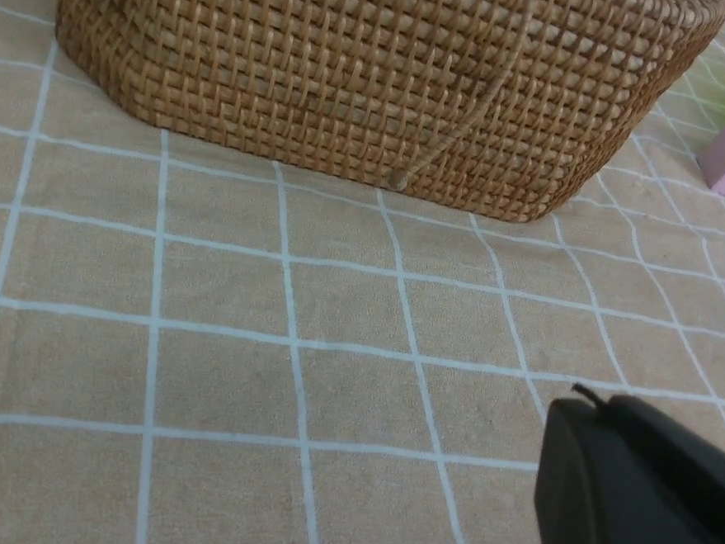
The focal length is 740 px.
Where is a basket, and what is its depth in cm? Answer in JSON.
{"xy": [453, 80], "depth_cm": 28.9}
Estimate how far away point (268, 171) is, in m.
0.325
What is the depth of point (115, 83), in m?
0.306
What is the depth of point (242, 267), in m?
0.280
